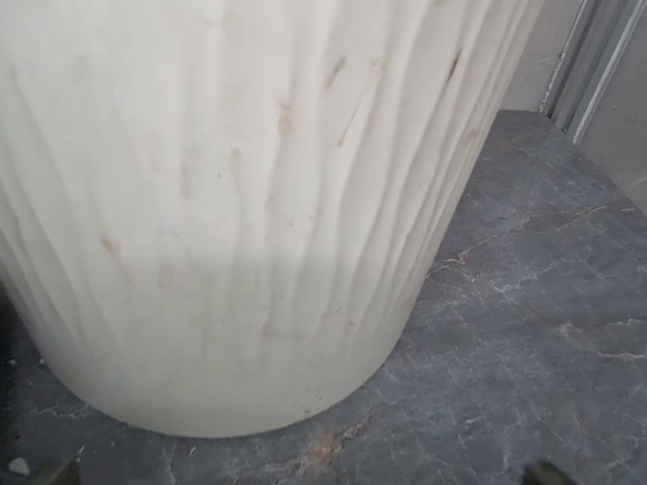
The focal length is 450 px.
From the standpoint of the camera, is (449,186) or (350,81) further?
(449,186)

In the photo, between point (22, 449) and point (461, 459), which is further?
point (461, 459)

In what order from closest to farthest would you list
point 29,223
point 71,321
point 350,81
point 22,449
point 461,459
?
point 350,81 < point 29,223 < point 71,321 < point 22,449 < point 461,459

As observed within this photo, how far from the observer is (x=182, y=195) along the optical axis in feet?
0.340

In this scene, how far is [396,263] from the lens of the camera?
154 millimetres

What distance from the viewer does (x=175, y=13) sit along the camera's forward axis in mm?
76

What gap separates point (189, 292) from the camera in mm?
126

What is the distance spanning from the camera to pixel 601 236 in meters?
0.336

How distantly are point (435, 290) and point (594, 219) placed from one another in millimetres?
165

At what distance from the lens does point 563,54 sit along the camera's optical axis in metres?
0.467

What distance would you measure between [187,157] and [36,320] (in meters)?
0.100

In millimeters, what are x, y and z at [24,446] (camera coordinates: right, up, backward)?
(-119, -75, -179)

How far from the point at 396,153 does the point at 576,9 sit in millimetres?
441

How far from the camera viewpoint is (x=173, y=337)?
0.456 ft

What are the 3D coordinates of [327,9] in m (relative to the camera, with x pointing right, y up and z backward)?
(0.001, 0.040, -0.080)

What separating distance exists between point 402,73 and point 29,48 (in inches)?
2.89

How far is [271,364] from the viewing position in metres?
0.160

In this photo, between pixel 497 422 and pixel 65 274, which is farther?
pixel 497 422

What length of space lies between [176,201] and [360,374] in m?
0.130

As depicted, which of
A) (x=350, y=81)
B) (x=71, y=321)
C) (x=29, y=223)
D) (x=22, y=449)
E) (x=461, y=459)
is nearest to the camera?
(x=350, y=81)

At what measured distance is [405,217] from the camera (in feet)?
0.448

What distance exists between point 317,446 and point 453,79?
0.151 m

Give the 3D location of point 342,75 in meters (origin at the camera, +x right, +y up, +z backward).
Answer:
(0.004, 0.032, -0.092)
